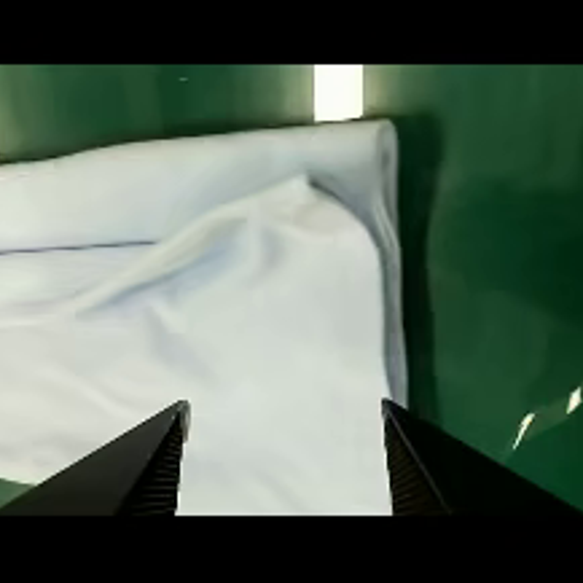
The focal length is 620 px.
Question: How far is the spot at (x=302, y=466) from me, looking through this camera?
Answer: approx. 11.1 inches

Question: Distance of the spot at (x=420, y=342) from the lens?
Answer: approx. 9.5 inches

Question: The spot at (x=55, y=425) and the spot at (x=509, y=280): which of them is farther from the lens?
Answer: the spot at (x=55, y=425)

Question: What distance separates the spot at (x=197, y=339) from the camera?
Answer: approx. 11.1 inches

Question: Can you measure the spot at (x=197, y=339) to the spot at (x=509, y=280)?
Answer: approx. 5.3 inches

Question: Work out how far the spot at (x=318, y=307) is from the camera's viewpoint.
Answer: approx. 9.8 inches

